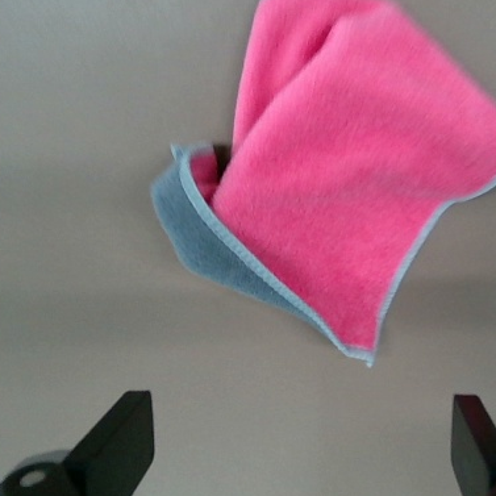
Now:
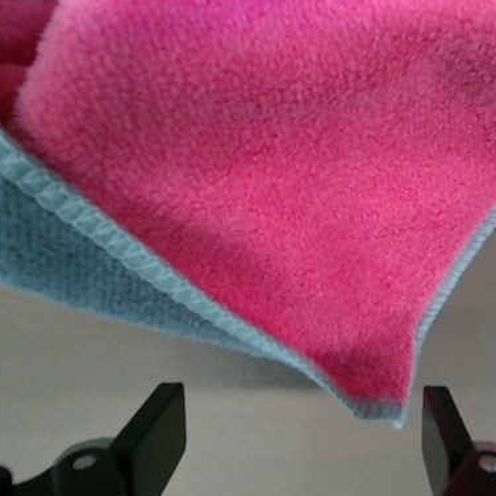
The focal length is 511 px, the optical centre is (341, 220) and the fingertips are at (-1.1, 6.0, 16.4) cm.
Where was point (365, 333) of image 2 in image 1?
[350, 312]
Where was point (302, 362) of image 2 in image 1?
[321, 323]
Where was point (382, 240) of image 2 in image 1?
[357, 262]
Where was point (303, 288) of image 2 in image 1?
[317, 285]
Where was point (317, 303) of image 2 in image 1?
[325, 294]
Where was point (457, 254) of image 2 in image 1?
[397, 270]
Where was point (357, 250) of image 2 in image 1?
[344, 267]
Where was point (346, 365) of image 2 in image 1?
[340, 328]
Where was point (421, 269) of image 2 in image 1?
[379, 278]
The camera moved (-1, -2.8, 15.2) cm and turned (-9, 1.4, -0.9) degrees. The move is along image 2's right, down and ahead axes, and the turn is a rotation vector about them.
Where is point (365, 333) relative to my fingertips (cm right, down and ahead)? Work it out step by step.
Same point in image 1: (350, 312)
Lens distortion: small
With the camera's turn undone = (350, 312) rotated by (9, -1.4, 0.9) degrees = (337, 231)
Disparity in y = 231 − 333 = -102 px
Pixels from centre = 231 − 220 = 11 px
Depth = (focal length × move down − pixels from centre × move ahead) ÷ disparity = (511 × (-2.8) − 11 × 15.2) ÷ (-102) = (-1430.8 − 167.2) ÷ (-102) = -1598 ÷ (-102) = 15.7 cm
Right of the camera = (x − centre x) × depth ÷ focal length = (365 − 341) × 15.7 ÷ 511 = 0.7 cm
Down from the camera = (y − centre y) × depth ÷ focal length = (333 − 220) × 15.7 ÷ 511 = 3.5 cm
Offset = (right, down, depth) − fingertips = (0.7, 3.5, 15.7) − (-1.1, 6.0, 16.4) = (1.8, -2.5, -0.7) cm
Between the fingers? no
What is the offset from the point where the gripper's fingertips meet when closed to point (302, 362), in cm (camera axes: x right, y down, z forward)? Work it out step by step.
Same point in image 1: (321, 323)
Lens distortion: small
With the camera's turn undone = (321, 323) rotated by (9, -1.4, 0.9) degrees = (308, 241)
Disparity in y = 241 − 362 = -121 px
Pixels from centre = 241 − 220 = 21 px
Depth = (focal length × move down − pixels from centre × move ahead) ÷ disparity = (511 × (-2.8) − 21 × 15.2) ÷ (-121) = (-1430.8 − 319.2) ÷ (-121) = -1750 ÷ (-121) = 14.5 cm
Right of the camera = (x − centre x) × depth ÷ focal length = (302 − 341) × 14.5 ÷ 511 = -1.1 cm
Down from the camera = (y − centre y) × depth ÷ focal length = (362 − 220) × 14.5 ÷ 511 = 4.0 cm
Offset = (right, down, depth) − fingertips = (-1.1, 4.0, 14.5) − (-1.1, 6.0, 16.4) = (0.0, -2.0, -1.9) cm
Between the fingers? no
